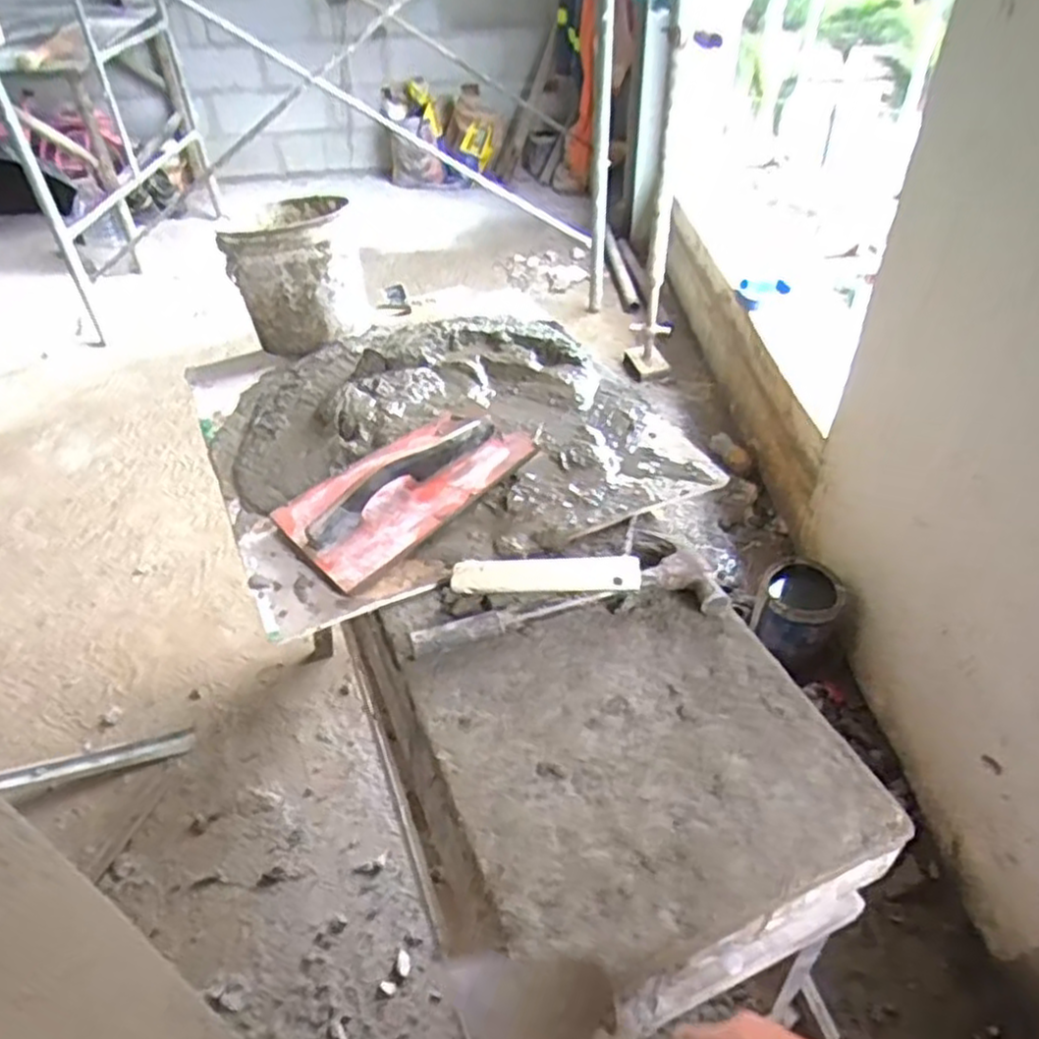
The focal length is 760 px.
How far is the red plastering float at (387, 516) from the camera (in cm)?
88.3
